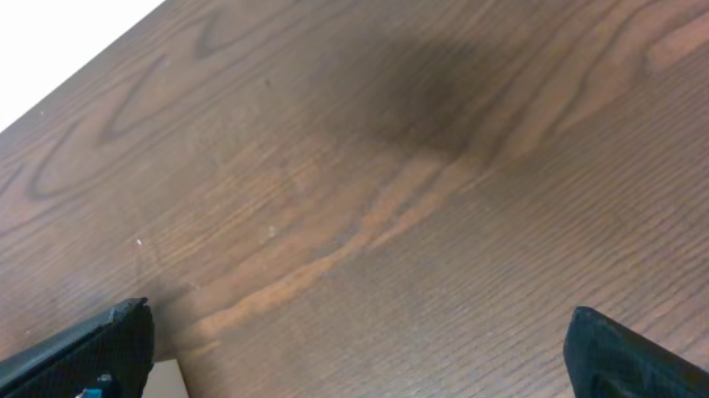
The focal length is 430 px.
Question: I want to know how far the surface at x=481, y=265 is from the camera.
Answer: about 28.4 cm

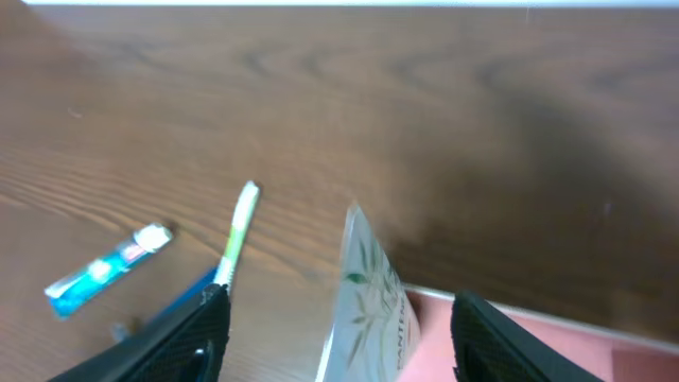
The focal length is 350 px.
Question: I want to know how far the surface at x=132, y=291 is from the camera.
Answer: about 35.8 cm

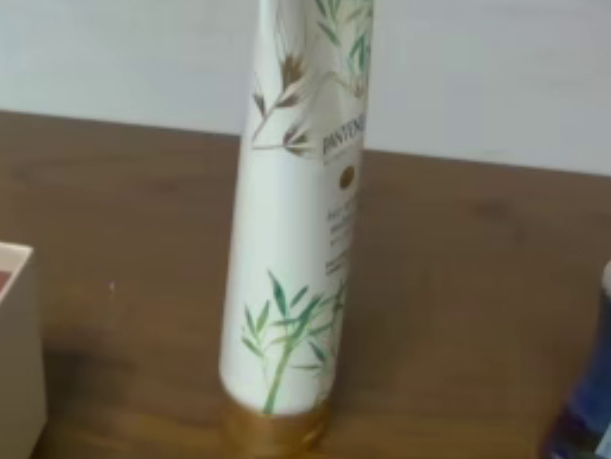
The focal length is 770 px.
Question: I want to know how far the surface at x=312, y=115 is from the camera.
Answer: about 26.0 cm

